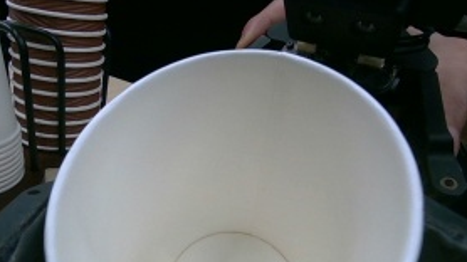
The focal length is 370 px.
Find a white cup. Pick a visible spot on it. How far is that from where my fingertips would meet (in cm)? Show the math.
Where the fingertips would meet: pixel (217, 195), depth: about 11.4 cm
White cup: pixel (234, 219), depth: about 12.2 cm
Forward = object depth - fingertip depth = 12.2 - 11.4 = 0.8 cm
Right of the fingertips: about 0.6 cm
Down from the fingertips: about 0.8 cm
Distance = sqrt(forward^2 + right^2 + down^2) = sqrt(0.8^2 + 0.6^2 + 0.8^2) = 1.3 cm
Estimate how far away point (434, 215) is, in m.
0.074
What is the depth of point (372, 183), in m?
0.075
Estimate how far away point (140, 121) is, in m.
0.090
